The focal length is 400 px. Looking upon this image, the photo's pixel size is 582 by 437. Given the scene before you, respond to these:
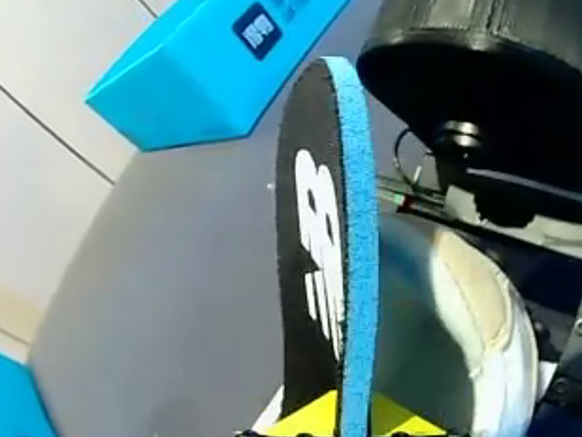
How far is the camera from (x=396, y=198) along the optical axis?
0.503 feet

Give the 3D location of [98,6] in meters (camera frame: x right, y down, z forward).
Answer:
(-1.018, -1.071, 1.658)

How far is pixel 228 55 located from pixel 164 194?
7.38 inches

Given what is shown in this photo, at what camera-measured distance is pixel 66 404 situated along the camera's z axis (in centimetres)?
37.7

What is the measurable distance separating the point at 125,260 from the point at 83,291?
4.17 inches

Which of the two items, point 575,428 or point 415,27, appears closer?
point 415,27

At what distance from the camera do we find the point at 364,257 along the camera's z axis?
0.082 meters

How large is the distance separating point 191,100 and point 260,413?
1.055 feet

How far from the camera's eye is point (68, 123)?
1788mm

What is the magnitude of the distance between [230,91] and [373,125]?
0.172m

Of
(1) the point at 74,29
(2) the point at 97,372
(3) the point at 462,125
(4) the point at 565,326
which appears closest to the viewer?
(3) the point at 462,125

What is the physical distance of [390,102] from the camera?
0.097 meters

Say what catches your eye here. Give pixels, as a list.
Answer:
- insole (321, 232)

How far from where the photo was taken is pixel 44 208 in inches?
70.73

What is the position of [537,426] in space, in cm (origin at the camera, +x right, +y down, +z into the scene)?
(10.5, 9.2, 13.2)

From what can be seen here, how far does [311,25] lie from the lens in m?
0.476

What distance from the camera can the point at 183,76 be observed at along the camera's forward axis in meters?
0.374

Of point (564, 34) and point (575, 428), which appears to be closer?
point (564, 34)
